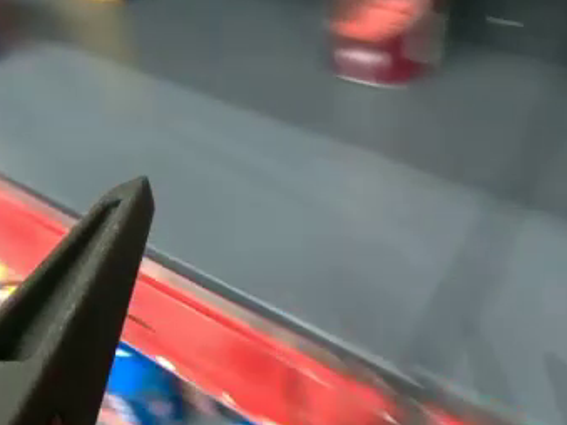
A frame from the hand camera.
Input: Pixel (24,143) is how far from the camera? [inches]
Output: 14 in
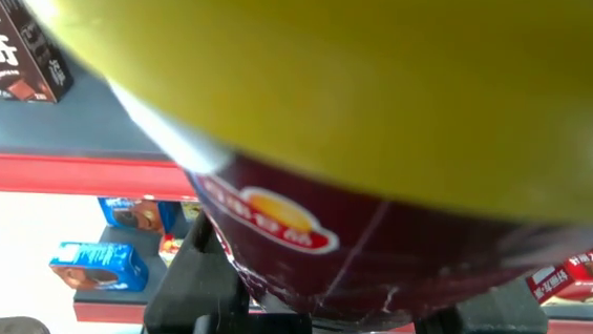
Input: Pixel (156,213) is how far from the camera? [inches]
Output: 26 in
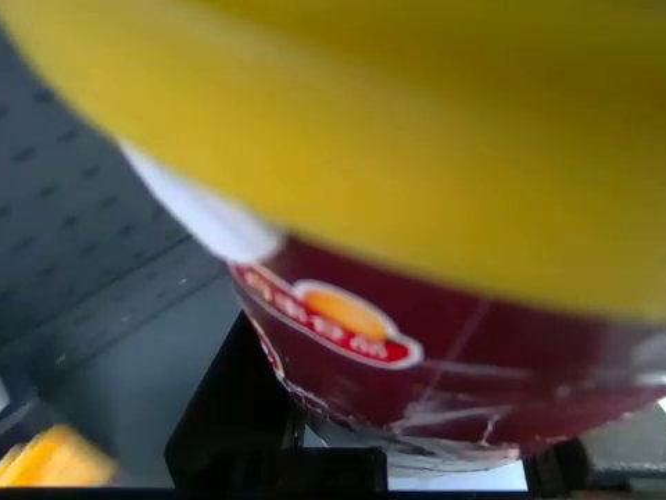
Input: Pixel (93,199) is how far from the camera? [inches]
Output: 12 in
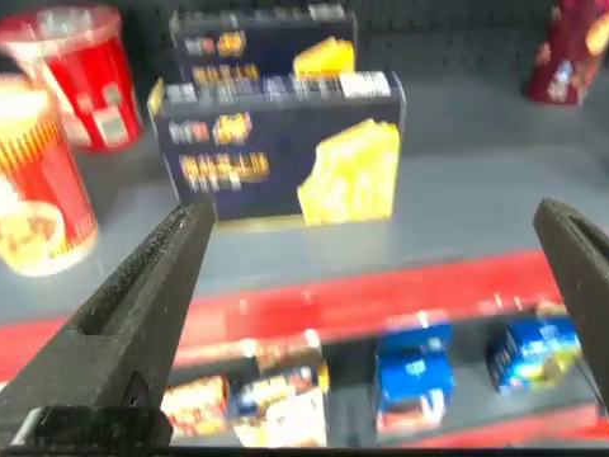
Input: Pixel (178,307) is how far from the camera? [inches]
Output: 4 in
